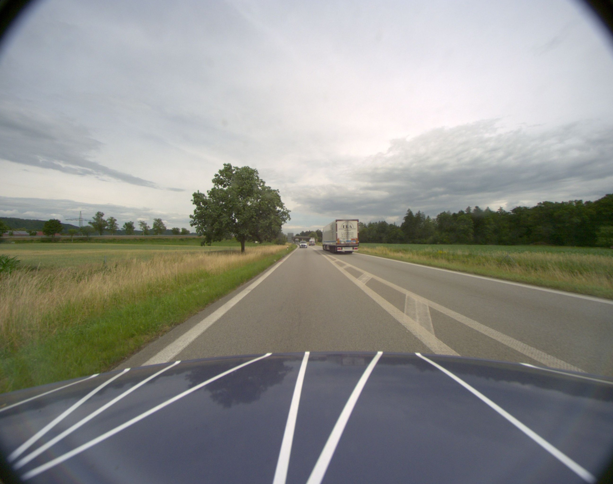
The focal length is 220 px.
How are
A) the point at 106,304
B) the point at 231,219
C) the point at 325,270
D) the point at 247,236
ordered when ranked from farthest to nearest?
the point at 247,236 → the point at 231,219 → the point at 325,270 → the point at 106,304

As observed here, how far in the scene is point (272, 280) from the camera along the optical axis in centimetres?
945

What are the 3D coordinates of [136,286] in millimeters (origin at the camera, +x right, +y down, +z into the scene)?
(-6328, 1564, 7936)

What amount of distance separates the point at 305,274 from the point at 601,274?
14.3 meters

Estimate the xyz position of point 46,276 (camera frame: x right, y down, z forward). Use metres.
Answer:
(-9.72, 1.19, 8.01)

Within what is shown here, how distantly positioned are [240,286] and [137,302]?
3019 millimetres

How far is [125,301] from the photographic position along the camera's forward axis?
625 centimetres

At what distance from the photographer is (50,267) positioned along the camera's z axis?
14.2 meters

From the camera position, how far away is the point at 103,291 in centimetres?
603

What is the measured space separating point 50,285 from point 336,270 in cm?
1157

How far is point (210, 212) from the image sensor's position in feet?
76.9

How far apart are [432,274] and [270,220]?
21.3 m

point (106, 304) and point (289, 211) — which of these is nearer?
point (106, 304)

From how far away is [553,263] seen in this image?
1220cm

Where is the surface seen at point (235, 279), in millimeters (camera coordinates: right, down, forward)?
(-2909, 1412, 8671)

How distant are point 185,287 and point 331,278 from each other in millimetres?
6047

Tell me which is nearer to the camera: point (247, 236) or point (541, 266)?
point (541, 266)

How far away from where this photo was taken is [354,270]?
457 inches

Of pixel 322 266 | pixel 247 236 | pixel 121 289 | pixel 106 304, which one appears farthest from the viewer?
pixel 247 236

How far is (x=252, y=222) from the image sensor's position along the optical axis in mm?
26647

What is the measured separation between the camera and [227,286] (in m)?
7.68

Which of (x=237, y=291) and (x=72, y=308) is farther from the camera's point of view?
(x=237, y=291)

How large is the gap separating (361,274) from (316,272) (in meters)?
2.22
